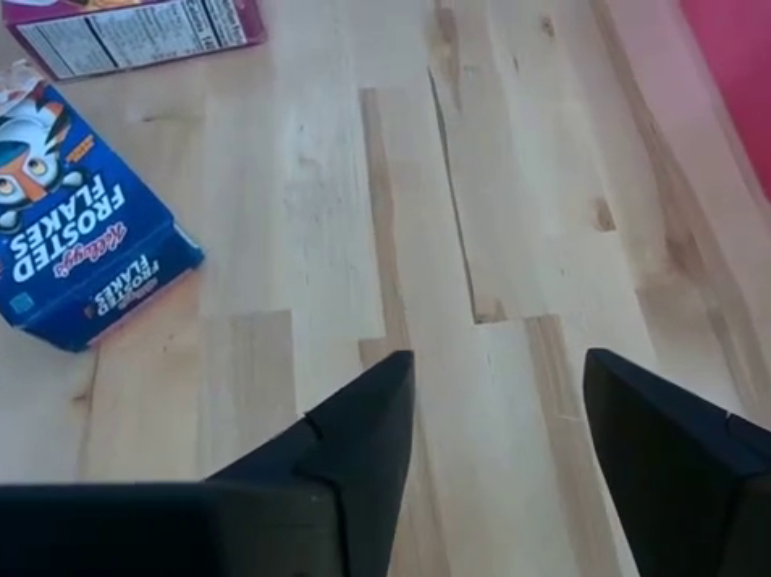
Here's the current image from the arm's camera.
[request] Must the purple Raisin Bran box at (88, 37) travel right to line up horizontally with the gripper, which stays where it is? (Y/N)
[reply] Y
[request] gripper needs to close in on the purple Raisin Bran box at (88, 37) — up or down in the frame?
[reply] up
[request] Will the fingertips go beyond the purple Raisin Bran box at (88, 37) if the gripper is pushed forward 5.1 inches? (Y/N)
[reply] N
